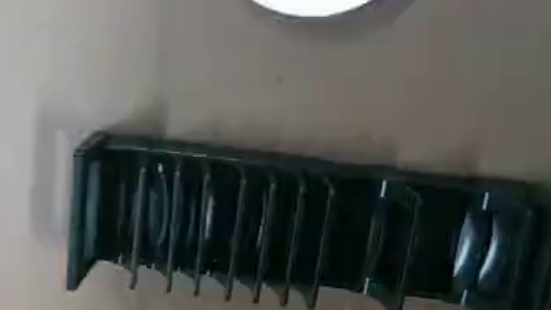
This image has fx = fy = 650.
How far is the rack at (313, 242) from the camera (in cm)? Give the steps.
True size ≈ 13.1 cm
Opposite edges: (313, 307), (330, 160)
Size in pixels = √((330 − 313)² + (307 − 160)²) = 148 px
Distance from the camera = focal length × true size / size in pixels = 650 × 13.1 / 148 = 57.5 cm
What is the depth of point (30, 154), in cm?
58.5
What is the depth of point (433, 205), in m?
0.551
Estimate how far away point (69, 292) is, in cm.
61.6
